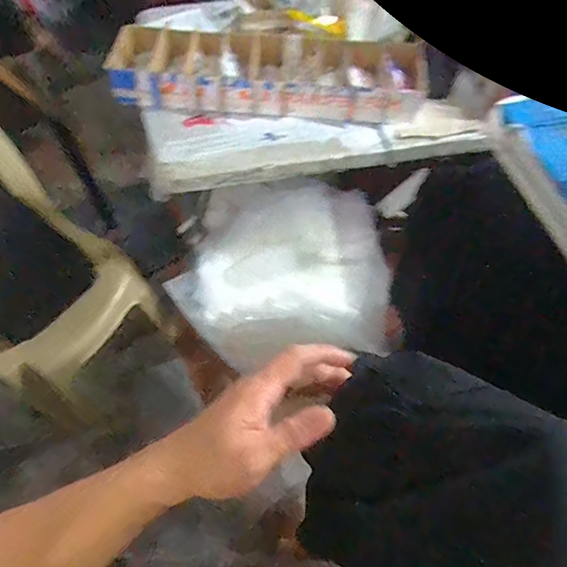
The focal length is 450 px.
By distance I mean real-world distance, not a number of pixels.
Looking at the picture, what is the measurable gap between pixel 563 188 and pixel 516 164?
61mm

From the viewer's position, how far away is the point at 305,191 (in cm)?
131.2

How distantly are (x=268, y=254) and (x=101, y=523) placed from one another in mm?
1017

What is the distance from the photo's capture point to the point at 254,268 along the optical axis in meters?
1.267

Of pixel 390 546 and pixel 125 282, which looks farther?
pixel 125 282

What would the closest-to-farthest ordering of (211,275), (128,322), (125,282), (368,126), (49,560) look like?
(49,560) < (368,126) < (125,282) < (211,275) < (128,322)

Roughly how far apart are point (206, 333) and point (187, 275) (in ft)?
0.561

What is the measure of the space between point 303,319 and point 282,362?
3.017ft

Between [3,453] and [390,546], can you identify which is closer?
[390,546]

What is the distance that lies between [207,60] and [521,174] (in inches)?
28.68

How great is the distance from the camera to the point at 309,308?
48.45 inches

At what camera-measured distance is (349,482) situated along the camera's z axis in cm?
31.0

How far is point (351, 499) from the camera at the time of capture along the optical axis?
30.7cm

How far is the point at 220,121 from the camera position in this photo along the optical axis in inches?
36.32

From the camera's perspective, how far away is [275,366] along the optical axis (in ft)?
1.037

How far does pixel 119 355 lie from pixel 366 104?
1.020 meters

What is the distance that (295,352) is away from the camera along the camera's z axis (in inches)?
12.64

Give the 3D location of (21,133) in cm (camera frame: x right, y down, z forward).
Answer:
(-101.6, -58.0, 173.2)

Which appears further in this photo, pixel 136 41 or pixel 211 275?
pixel 211 275

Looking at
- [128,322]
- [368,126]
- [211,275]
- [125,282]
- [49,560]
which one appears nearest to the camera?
[49,560]

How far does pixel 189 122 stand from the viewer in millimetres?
919

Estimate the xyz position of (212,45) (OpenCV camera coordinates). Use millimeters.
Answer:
(-154, -520, 976)

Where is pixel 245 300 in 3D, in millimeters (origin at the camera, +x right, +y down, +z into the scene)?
(-105, 46, 1237)
